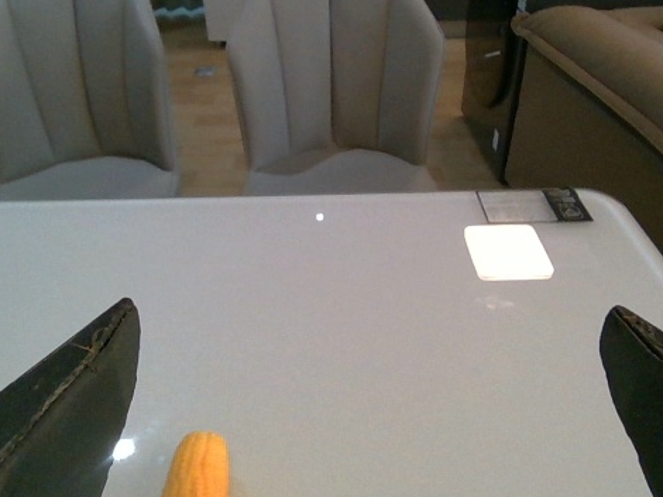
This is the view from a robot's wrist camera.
1. How far sideways must you move the gripper to be aligned with the corn? Answer in inches.
3.6 left
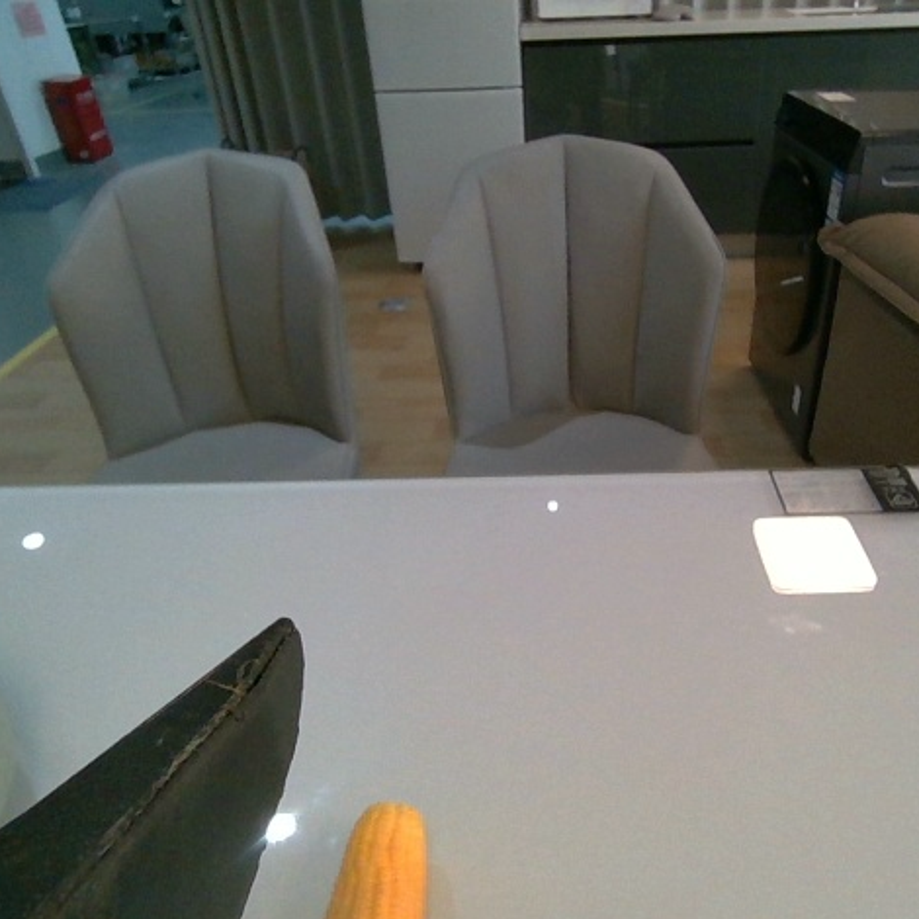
2. How far sideways must you move the gripper to be aligned with the corn? Answer in inches.
3.6 left
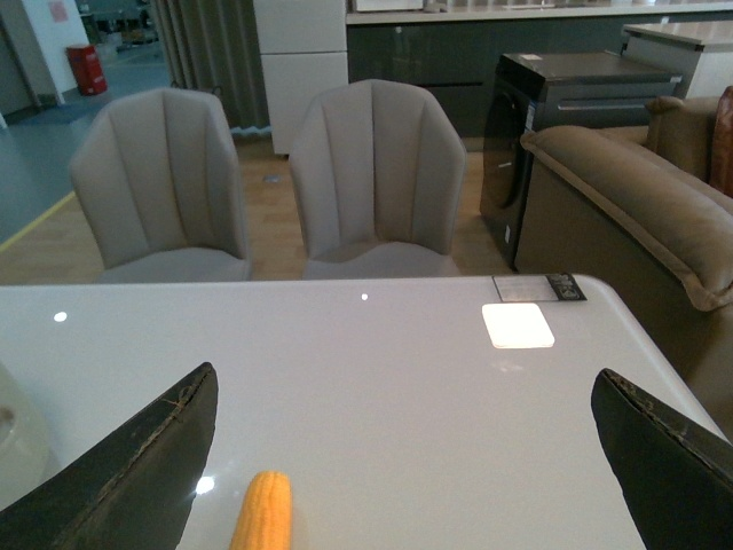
3. How far sideways must you move the gripper to be aligned with the corn? Answer in inches.
3.6 left
